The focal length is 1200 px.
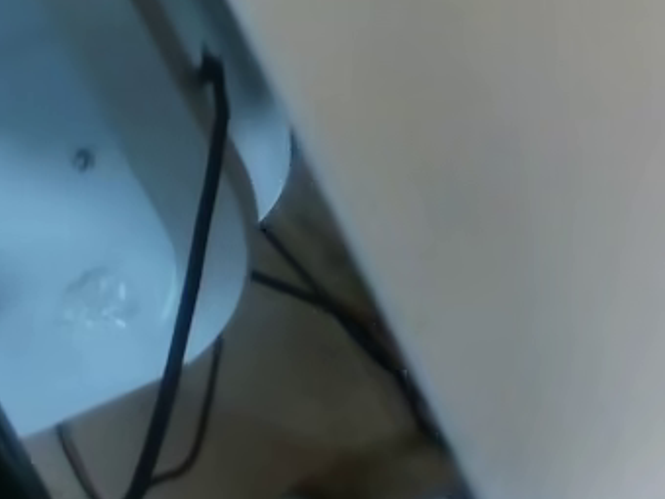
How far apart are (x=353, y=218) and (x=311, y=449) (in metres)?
0.981

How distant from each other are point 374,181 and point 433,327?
1.61 inches

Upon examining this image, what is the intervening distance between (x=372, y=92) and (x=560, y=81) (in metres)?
0.044

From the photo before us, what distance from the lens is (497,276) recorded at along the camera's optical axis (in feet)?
0.972

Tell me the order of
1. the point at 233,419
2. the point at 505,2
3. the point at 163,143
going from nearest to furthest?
1. the point at 505,2
2. the point at 163,143
3. the point at 233,419

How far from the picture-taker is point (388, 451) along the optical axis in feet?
4.082

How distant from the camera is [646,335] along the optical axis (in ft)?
0.978

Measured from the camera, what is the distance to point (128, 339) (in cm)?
48.3

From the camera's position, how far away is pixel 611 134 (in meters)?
0.282

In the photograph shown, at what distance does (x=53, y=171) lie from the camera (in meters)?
0.453

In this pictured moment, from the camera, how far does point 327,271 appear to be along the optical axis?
1183mm

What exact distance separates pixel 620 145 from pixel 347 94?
66 mm

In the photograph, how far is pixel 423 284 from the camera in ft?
0.977

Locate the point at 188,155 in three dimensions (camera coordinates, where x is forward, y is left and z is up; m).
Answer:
(0.451, 0.054, 0.035)

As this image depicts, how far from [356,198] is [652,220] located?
0.236 feet

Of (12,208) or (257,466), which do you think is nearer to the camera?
(12,208)

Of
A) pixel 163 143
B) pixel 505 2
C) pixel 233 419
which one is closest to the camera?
pixel 505 2

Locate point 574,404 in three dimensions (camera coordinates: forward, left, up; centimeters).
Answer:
(30.5, -6.2, -4.0)

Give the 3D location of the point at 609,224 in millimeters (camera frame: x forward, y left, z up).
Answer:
(290, -67, 6)

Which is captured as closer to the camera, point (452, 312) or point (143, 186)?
point (452, 312)

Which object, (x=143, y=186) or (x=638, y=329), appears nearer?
(x=638, y=329)

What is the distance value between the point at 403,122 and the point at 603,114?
4.7 cm

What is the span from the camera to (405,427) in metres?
1.234
